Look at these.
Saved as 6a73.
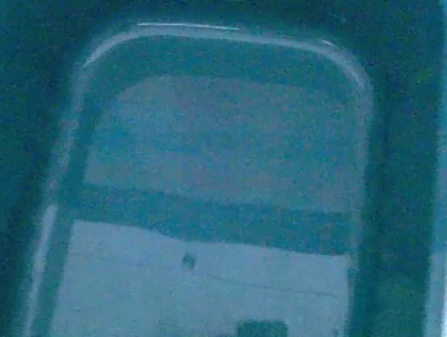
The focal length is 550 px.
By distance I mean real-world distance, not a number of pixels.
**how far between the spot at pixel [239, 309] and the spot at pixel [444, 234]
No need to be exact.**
9 centimetres

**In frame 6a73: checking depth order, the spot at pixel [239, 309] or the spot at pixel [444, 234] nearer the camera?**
the spot at pixel [444, 234]

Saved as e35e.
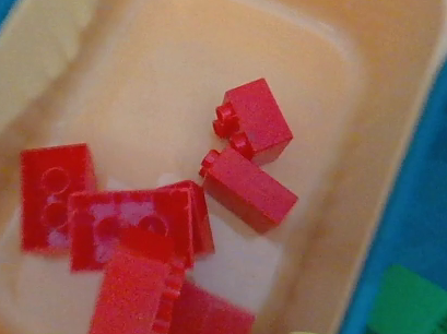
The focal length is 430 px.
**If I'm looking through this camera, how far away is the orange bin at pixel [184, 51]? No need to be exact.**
23 centimetres

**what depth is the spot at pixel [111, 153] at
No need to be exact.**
21 centimetres

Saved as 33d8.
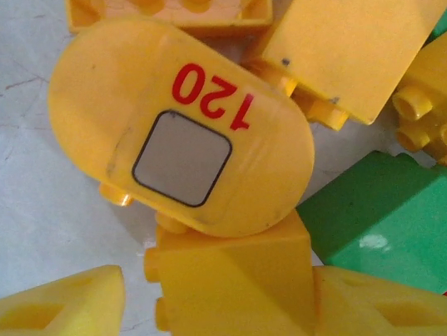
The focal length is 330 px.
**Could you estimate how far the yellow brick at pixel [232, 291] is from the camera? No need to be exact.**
8 centimetres

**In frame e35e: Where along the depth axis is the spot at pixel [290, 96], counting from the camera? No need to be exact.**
23 centimetres

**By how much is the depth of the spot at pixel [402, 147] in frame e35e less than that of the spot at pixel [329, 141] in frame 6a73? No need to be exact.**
8 centimetres

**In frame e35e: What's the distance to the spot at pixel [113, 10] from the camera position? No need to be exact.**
23 centimetres

